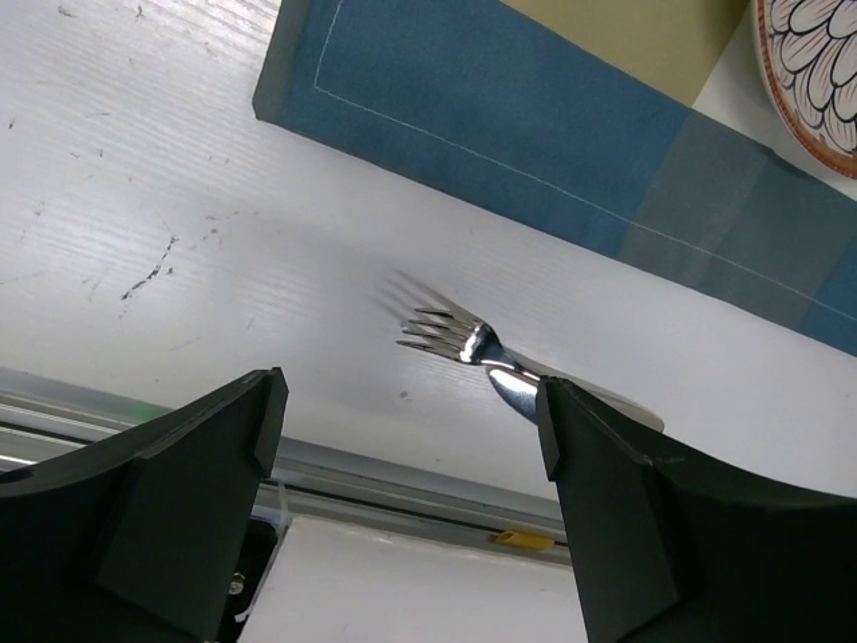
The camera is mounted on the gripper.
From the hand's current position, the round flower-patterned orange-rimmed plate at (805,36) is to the right.
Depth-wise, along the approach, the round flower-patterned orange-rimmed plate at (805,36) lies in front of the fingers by 17.3 centimeters.
